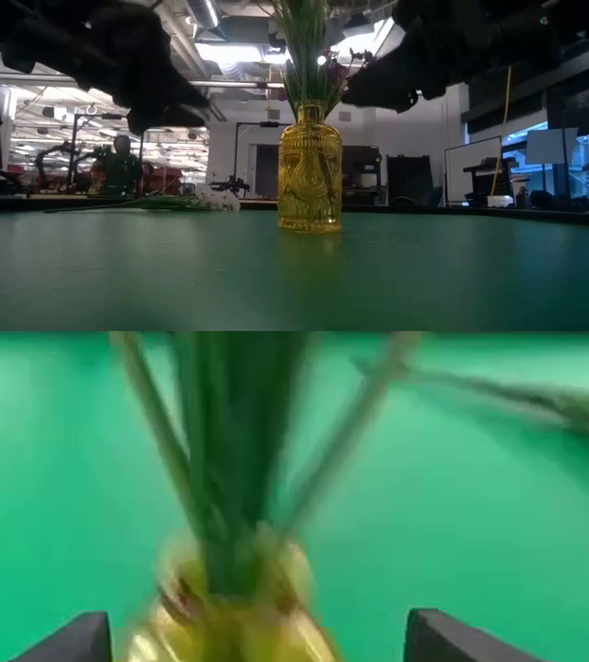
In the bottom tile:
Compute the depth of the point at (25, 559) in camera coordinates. 33 cm
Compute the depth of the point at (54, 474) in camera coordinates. 40 cm
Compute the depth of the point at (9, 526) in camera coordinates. 35 cm
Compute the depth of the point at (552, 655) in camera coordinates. 32 cm
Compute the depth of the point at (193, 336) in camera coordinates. 10 cm
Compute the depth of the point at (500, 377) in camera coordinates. 55 cm
